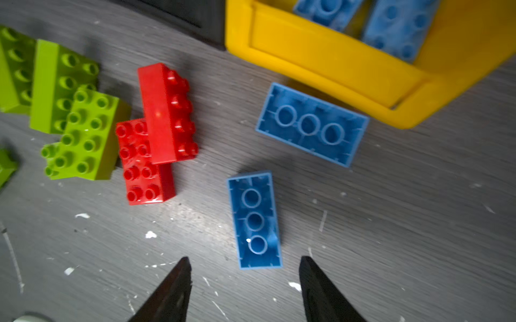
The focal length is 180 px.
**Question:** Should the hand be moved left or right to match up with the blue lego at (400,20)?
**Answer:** Should be right.

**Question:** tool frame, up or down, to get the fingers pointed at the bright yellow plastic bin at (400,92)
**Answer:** Move the gripper up.

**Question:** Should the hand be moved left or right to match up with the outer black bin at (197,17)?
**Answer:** Should be left.

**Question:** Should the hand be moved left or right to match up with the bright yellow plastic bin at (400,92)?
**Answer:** Should be right.

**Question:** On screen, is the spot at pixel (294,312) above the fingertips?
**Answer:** No.

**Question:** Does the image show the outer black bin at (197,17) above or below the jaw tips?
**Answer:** In the image, the outer black bin at (197,17) is above the jaw tips.

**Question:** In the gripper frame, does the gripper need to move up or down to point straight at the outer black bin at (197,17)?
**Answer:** Move the gripper up.

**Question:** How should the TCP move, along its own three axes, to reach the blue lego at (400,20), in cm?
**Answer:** Go 8.9 centimeters right, 10.9 centimeters up and 6.4 centimeters forward.

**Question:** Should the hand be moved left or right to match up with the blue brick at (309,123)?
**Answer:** Should be right.

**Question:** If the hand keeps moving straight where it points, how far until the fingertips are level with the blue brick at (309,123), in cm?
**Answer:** About 5.9 centimeters.

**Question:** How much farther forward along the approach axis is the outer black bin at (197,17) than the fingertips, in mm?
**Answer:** I'd say 71 millimeters.

